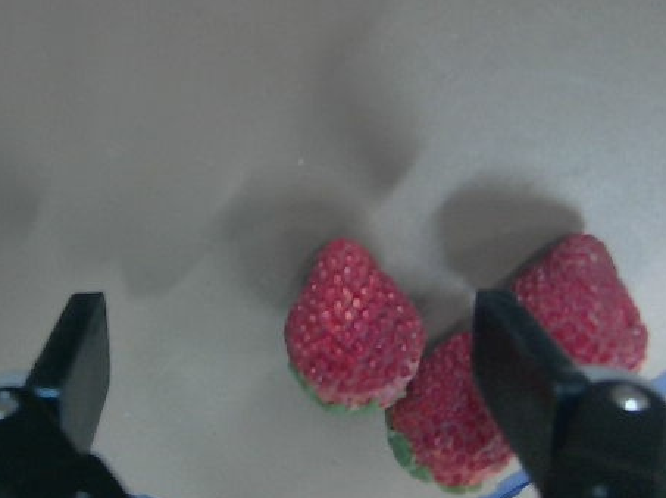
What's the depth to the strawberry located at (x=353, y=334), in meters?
0.148m from the camera.

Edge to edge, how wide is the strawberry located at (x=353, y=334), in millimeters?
That'd be about 30mm.

